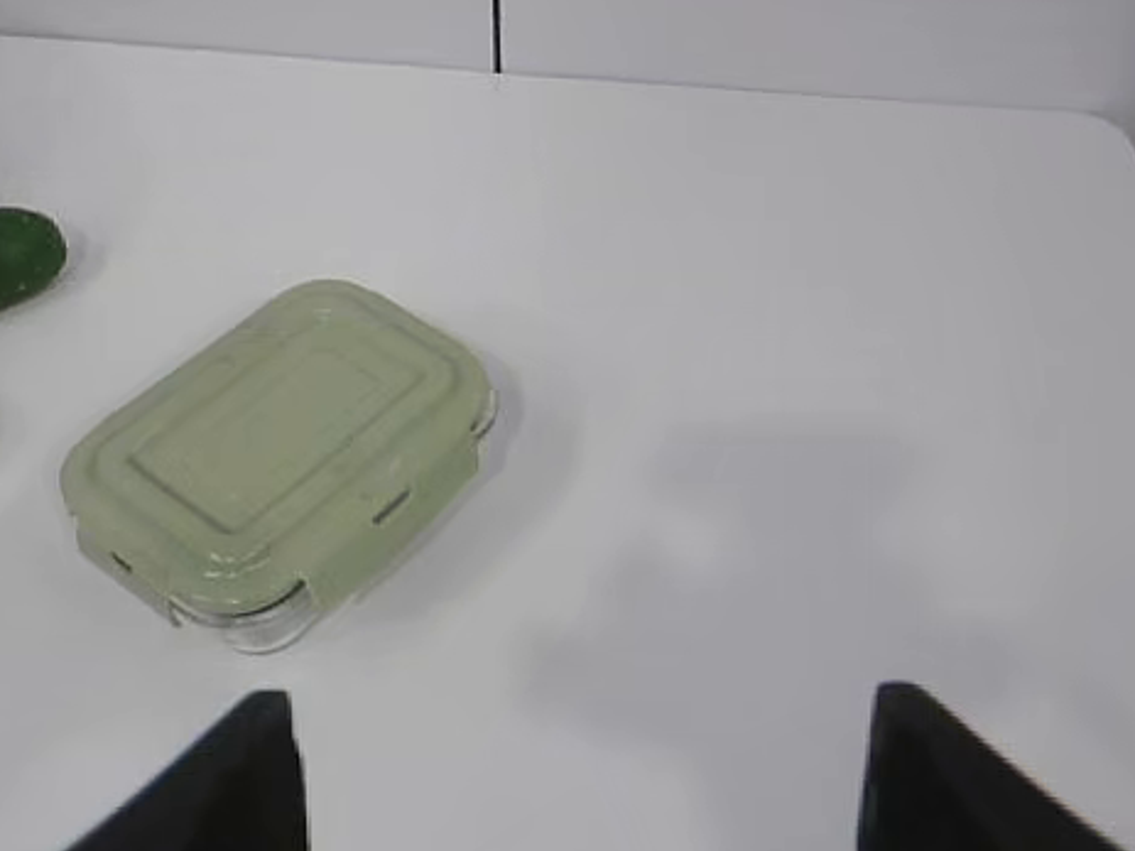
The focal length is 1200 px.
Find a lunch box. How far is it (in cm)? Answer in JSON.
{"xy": [280, 452], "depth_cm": 41.6}
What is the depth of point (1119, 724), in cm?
43.2
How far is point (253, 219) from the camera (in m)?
0.572
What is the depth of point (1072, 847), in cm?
8.7
